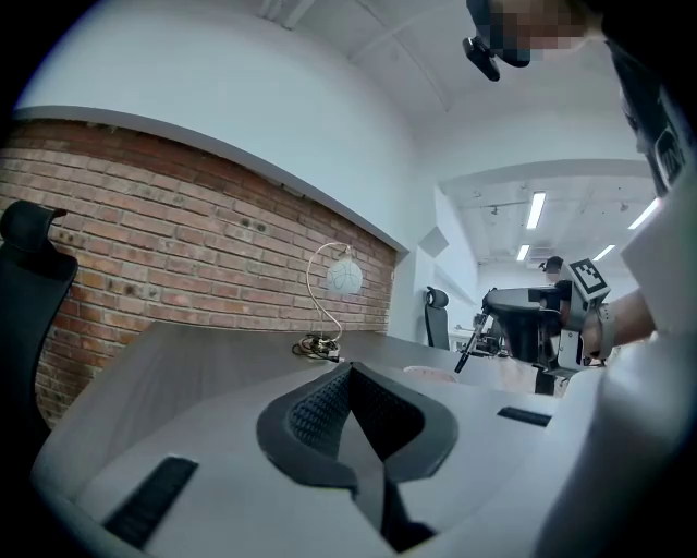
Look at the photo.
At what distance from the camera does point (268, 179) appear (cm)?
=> approximately 66.0 cm
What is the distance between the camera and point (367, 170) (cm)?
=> approximately 93.4 cm
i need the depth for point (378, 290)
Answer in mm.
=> approximately 1224 mm
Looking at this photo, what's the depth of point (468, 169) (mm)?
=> approximately 1115 mm
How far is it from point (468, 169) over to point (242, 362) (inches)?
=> approximately 77.3 in
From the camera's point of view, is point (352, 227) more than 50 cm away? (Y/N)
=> Y
